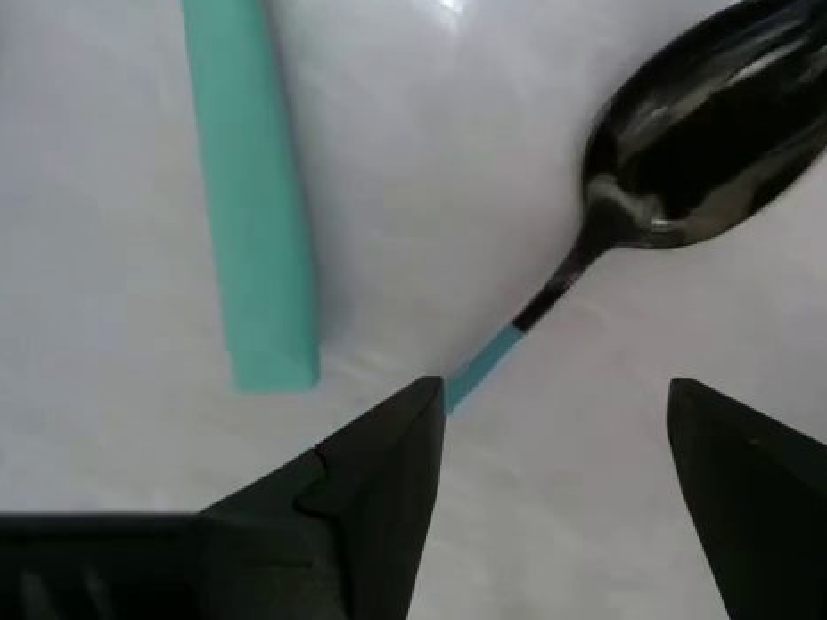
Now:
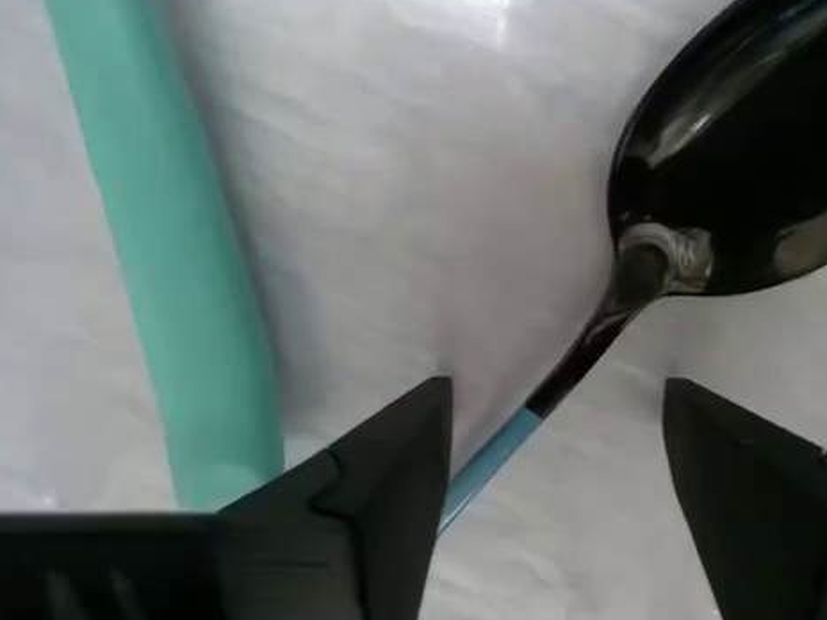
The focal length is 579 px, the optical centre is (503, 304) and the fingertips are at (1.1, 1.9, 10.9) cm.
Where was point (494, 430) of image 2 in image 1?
[485, 343]
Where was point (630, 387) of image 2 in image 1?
[588, 317]
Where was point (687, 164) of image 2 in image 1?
[644, 143]
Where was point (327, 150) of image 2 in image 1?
[362, 112]
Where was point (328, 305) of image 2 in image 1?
[357, 231]
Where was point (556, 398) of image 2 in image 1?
[535, 318]
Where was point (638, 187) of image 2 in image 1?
[608, 159]
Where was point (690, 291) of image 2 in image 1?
[637, 242]
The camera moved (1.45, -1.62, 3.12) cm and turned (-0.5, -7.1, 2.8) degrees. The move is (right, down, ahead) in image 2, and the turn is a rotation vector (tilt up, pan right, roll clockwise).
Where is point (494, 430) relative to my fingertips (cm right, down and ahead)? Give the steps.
Same point in image 1: (485, 343)
Lens distortion: small
Without the rotation = (485, 343) rotated by (0.5, 7.1, -2.8) degrees = (559, 337)
Shift in y = 337 − 430 = -93 px
Pixels from centre = 337 − 304 = 33 px
Depth = (focal length × move down − pixels from centre × move ahead) / shift = (579 × (-1.62) − 33 × 3.12) / (-93) = (-937.98 − 102.96) / (-93) = -1040.94 / (-93) = 11.2 cm
Right of the camera = (x − centre x) × depth / focal length = (494 − 503) × 11.2 / 579 = -0.2 cm
Down from the camera = (y − centre y) × depth / focal length = (430 − 304) × 11.2 / 579 = 2.4 cm
Offset = (right, down, depth) − fingertips = (-0.2, 2.4, 11.2) − (1.1, 1.9, 10.9) = (-1.3, 0.5, 0.3) cm
Would closing now pinch that exact spot? yes
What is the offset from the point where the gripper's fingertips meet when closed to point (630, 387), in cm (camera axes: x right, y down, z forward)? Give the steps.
Same point in image 1: (588, 317)
Lens distortion: small
Without the rotation = (588, 317) rotated by (0.5, 7.1, -2.8) degrees = (663, 306)
Shift in y = 306 − 387 = -81 px
Pixels from centre = 306 − 304 = 2 px
Depth = (focal length × move down − pixels from centre × move ahead) / shift = (579 × (-1.62) − 2 × 3.12) / (-81) = (-937.98 − 6.24) / (-81) = -944.22 / (-81) = 11.7 cm
Right of the camera = (x − centre x) × depth / focal length = (630 − 503) × 11.7 / 579 = 2.6 cm
Down from the camera = (y − centre y) × depth / focal length = (387 − 304) × 11.7 / 579 = 1.7 cm
Offset = (right, down, depth) − fingertips = (2.6, 1.7, 11.7) − (1.1, 1.9, 10.9) = (1.5, -0.2, 0.8) cm
Would closing now pinch that exact spot? maybe
